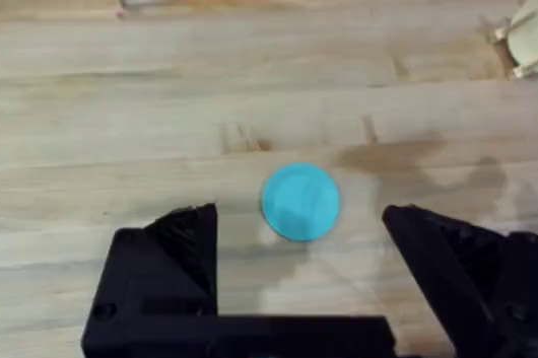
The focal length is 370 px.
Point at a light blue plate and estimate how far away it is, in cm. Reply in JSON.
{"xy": [299, 196], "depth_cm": 54.9}
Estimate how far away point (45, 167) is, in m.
0.54
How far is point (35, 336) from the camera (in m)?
0.51
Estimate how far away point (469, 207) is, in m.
0.56
